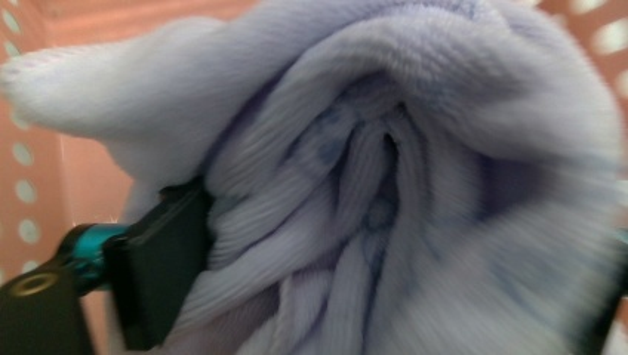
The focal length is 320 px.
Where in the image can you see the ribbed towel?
[385, 148]

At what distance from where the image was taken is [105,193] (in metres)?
0.154

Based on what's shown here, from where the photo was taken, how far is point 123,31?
0.174 metres

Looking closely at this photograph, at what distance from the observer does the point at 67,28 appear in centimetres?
17.1

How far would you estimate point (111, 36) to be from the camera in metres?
0.173
